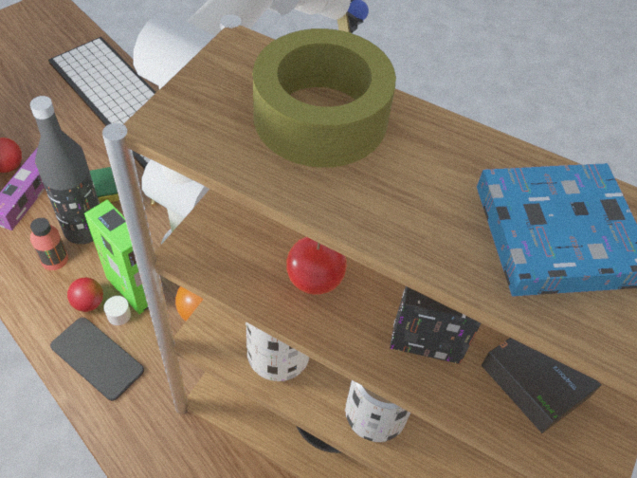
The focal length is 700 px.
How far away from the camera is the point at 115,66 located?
1468 mm

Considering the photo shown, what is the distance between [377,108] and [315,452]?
2.068ft

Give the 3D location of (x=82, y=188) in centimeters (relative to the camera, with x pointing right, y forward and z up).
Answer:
(-38.3, 111.7, 8.2)

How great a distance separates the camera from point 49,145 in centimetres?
104.1

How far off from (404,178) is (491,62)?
227.1 centimetres

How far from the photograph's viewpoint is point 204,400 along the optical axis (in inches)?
41.31

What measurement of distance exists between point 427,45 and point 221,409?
202.3 cm

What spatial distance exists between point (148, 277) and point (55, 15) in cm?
109.8

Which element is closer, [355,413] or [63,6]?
[355,413]

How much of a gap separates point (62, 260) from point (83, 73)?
477 mm

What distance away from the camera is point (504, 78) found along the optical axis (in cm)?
261.9

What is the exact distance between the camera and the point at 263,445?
1.016m

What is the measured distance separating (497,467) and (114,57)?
44.80 inches

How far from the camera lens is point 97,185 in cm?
126.5

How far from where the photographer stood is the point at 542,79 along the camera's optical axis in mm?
2628

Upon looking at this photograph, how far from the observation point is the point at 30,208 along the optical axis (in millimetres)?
1257

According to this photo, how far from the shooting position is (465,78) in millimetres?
2606

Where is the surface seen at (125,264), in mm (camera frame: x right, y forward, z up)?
(-286, 1023, -37)

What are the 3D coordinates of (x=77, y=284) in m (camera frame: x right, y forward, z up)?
(-0.388, 1.105, -0.073)
